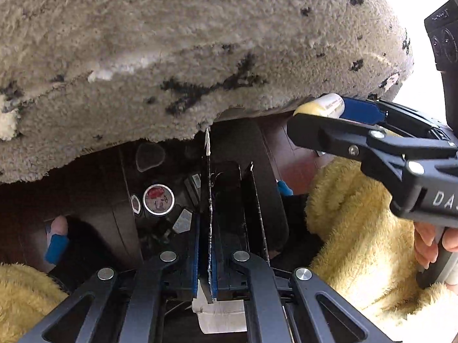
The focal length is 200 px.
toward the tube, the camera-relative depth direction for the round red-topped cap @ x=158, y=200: closer
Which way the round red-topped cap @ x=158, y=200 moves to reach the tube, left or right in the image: right.
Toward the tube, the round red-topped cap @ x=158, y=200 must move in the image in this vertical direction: up.
